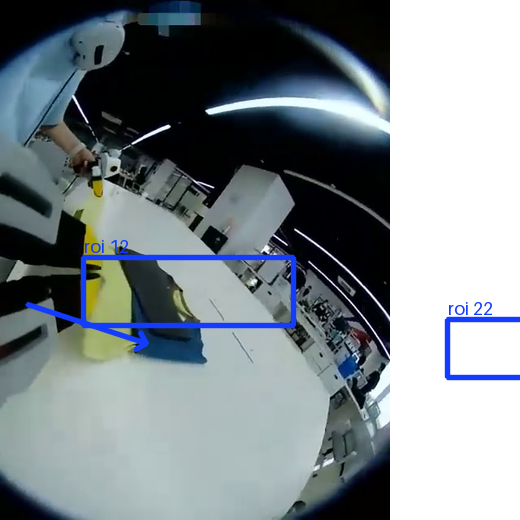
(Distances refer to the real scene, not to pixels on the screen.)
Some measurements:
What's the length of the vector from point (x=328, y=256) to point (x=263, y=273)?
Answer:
11 ft.
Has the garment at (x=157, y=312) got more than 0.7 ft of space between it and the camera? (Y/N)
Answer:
Y.
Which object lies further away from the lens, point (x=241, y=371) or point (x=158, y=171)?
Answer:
Point (x=158, y=171).
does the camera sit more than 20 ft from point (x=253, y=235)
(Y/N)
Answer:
N.
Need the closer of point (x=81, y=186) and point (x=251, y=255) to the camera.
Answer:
Point (x=81, y=186).
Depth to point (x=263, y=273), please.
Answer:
8 ft.
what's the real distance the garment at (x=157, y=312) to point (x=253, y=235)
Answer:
10 ft.
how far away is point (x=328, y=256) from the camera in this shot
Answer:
12 ft.
